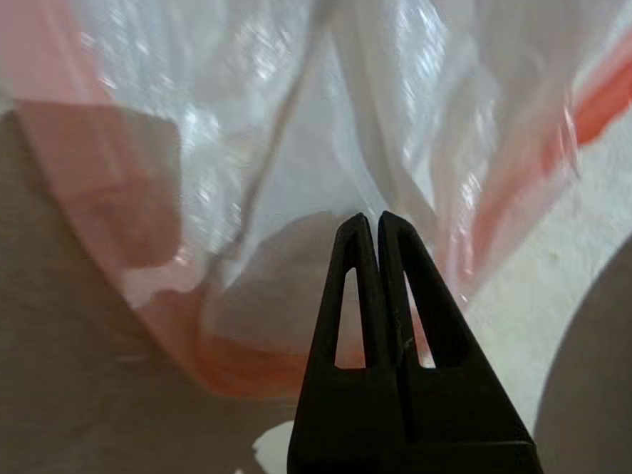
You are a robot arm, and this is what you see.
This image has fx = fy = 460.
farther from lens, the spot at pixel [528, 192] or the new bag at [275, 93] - The spot at pixel [528, 192].
